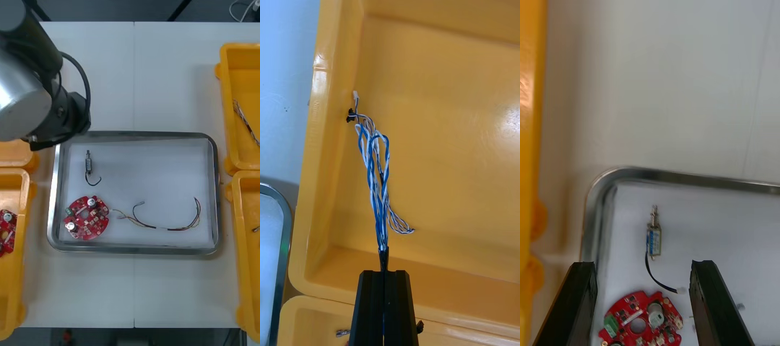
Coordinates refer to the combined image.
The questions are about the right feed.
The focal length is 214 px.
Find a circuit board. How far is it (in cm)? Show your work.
Pixel: (640, 324)
Endpoints: (604, 318), (681, 318)
Apparent size = 681 - 604 = 77 px
Real size ~ 8.7 cm
Distance = focal length * real size / apparent size = 214 * 8.7 / 77 = 24.2 cm
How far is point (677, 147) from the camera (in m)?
0.230
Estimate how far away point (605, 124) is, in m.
0.217
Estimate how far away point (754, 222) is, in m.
0.250
